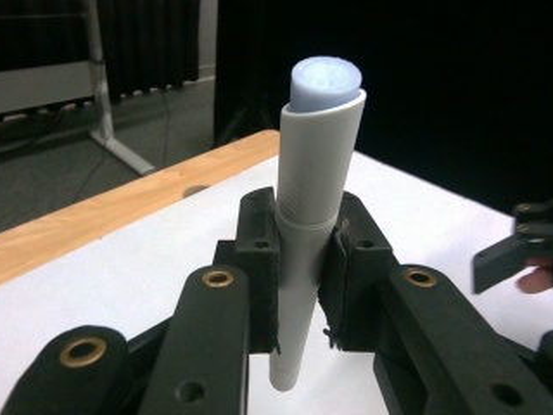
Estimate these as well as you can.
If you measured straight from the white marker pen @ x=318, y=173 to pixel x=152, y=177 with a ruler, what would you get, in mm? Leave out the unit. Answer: 476
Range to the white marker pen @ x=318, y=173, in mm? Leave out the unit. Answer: 74
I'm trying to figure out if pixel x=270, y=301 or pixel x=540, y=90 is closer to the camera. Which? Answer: pixel x=270, y=301
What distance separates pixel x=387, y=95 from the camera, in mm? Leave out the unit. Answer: 1186
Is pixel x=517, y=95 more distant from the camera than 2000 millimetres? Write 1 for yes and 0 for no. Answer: 0
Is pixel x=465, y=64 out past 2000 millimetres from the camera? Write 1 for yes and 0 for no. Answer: 0
